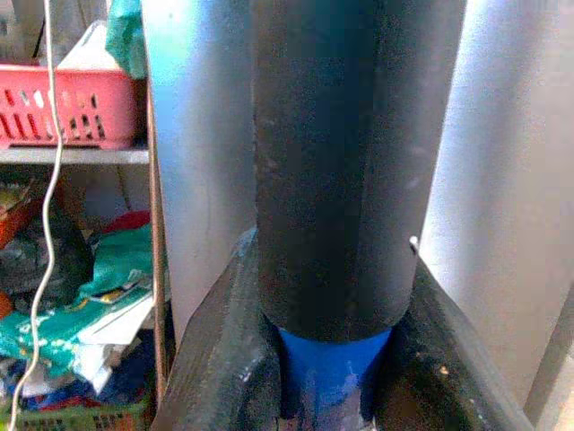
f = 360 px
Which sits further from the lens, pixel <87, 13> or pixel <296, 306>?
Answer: pixel <87, 13>
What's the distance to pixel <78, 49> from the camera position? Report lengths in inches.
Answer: approximately 25.6 inches
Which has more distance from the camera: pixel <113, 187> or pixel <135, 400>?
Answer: pixel <113, 187>
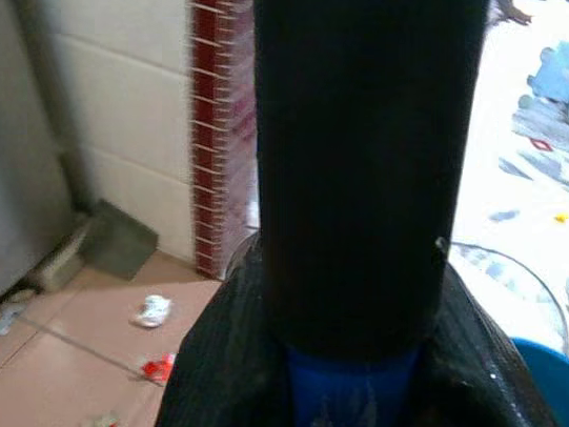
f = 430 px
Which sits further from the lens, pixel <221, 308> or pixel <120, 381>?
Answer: pixel <120, 381>
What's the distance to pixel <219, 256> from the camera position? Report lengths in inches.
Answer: approximately 38.4 inches
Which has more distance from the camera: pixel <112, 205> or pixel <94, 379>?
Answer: pixel <112, 205>
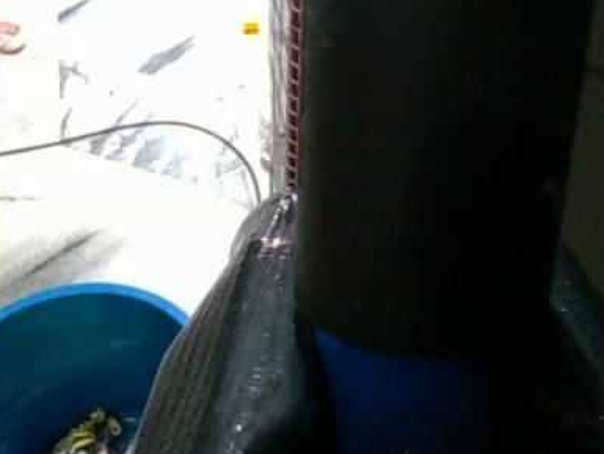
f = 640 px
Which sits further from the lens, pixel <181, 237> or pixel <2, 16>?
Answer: pixel <2, 16>
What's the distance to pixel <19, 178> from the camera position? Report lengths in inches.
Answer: approximately 42.5 inches
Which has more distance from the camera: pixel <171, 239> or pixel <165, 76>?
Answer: pixel <165, 76>
